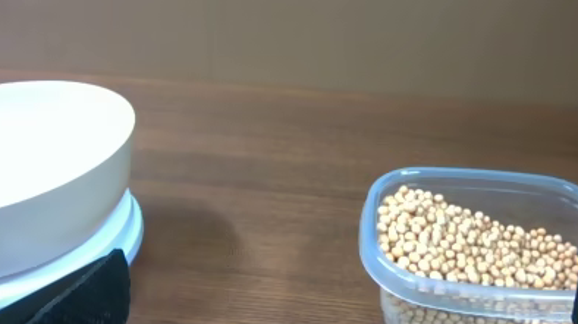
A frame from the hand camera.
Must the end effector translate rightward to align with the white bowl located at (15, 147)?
no
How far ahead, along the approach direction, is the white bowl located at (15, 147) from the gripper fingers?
~242 mm
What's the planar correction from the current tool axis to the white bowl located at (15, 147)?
266 mm to the left and 107 mm down
